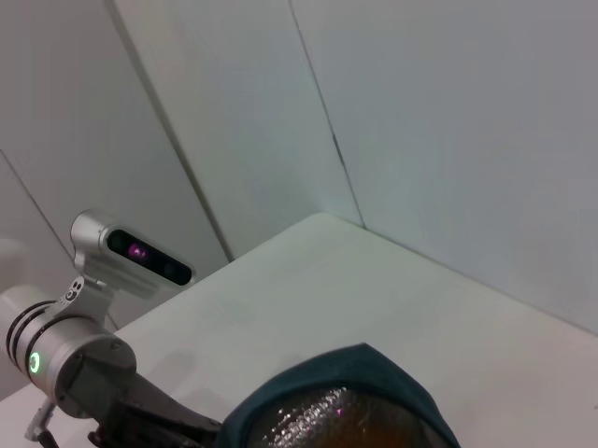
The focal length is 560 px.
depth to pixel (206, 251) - 1.58 metres
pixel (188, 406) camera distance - 0.62 metres
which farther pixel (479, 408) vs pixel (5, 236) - Pixel (5, 236)
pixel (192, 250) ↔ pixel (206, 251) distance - 0.04 metres
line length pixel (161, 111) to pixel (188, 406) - 0.94 metres
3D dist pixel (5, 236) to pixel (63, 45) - 0.47 metres
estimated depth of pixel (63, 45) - 1.27 metres
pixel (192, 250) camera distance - 1.57 metres
